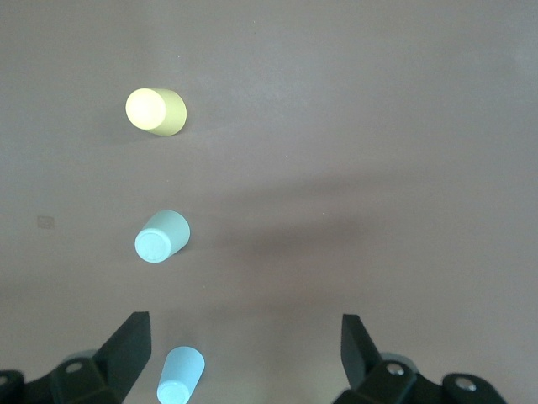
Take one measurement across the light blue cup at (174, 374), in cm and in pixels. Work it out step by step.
Real size ~ 6.5 cm
Edge pixels: (162, 370), (197, 383)
Size in pixels = sqrt((197 - 162)**2 + (383 - 370)**2) = 37 px
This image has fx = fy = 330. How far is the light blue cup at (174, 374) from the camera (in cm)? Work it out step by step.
Distance from the camera = focal length * real size / size in pixels = 330 * 6.5 / 37 = 58.0 cm
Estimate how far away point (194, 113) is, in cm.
53.6
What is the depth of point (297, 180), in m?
0.56
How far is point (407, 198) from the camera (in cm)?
56.4
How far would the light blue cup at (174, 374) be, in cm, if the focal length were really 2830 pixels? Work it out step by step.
Distance from the camera = focal length * real size / size in pixels = 2830 * 6.5 / 37 = 497.2 cm
